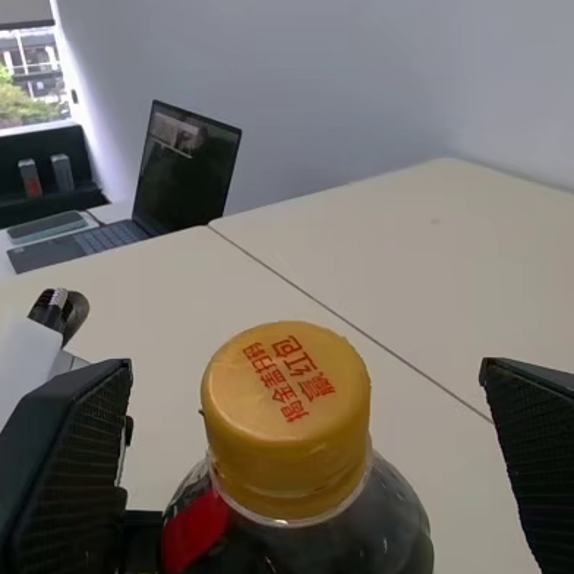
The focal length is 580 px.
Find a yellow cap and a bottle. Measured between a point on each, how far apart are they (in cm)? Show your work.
Yellow cap: at (286, 387), depth ≈ 9.0 cm
Bottle: at (299, 549), depth ≈ 10.2 cm
Gap across the image ≈ 3.0 cm
Depth gap = 10.2 - 9.0 = 1.2 cm
Straight-line distance = √(gap across the image² + depth gap²) = √(3.0² + 1.2²) = 3.2 cm
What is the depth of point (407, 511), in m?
0.117
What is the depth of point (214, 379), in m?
0.092
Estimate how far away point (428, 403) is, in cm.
36.2
